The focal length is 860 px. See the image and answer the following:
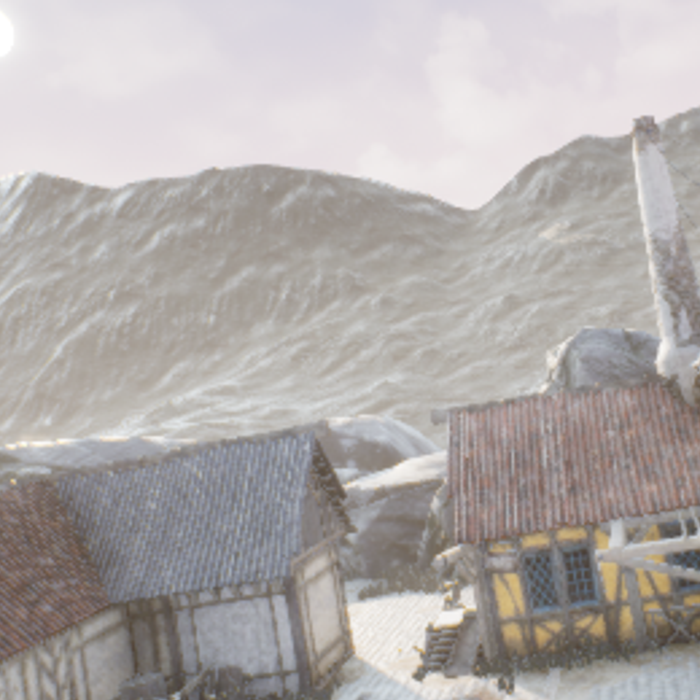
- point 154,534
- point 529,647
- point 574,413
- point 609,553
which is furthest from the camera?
point 154,534

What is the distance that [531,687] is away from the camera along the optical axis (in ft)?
58.9

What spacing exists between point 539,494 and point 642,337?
11.8m

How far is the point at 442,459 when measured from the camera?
4096 cm

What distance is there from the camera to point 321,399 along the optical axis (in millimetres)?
78375

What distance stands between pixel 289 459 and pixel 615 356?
39.5 ft

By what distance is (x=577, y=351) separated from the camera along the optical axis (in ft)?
92.9

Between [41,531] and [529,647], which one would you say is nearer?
[529,647]

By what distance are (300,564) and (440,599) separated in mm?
7615

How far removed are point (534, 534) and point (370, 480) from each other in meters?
20.8

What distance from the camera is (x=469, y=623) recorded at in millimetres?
21010

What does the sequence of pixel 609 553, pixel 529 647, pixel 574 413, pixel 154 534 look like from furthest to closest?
pixel 154 534 → pixel 574 413 → pixel 529 647 → pixel 609 553

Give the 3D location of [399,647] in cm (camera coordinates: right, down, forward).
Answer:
(152, 773, 2306)

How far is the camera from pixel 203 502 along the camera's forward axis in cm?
2221

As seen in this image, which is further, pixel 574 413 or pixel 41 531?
pixel 41 531

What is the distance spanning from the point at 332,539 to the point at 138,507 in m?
4.87

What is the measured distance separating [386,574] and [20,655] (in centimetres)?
1561

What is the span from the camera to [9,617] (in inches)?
752

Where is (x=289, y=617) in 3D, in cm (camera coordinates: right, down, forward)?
(-116, 615, 2088)

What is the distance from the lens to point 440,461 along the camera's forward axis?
40516 mm

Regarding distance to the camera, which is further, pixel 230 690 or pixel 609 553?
pixel 230 690

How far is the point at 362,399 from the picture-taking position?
2859 inches

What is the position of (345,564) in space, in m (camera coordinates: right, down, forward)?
(0.19, 8.03, 33.55)
